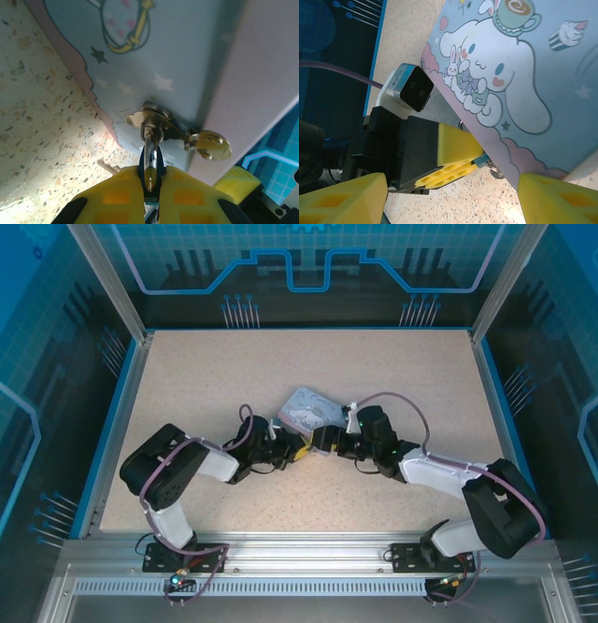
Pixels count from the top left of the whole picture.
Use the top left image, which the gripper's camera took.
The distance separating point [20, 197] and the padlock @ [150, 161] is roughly 5.9 cm.
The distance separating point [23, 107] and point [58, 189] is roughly 5.6 cm.
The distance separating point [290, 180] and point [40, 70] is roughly 75.1 cm.
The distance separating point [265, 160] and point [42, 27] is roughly 72.2 cm.
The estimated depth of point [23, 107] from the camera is 6.6 cm.
